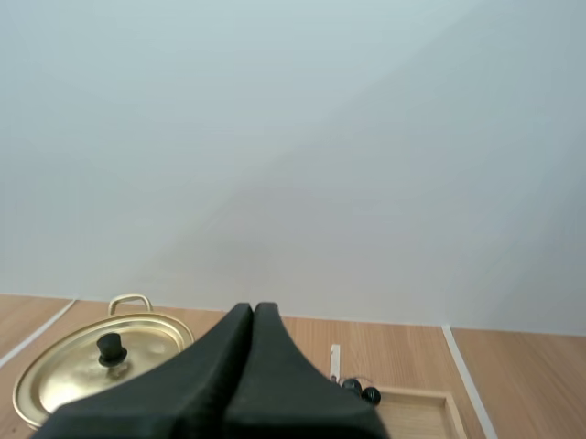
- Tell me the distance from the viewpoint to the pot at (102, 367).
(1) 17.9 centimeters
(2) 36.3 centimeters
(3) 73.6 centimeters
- 2
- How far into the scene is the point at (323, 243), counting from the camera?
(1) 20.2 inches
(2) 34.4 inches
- 1
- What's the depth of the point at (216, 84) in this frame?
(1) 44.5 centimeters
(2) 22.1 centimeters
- 1
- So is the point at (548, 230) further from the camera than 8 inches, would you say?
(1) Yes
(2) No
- 1
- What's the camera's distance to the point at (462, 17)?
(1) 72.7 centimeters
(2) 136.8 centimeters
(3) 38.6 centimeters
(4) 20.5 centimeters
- 3
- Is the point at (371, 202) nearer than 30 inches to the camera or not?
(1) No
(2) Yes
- 2
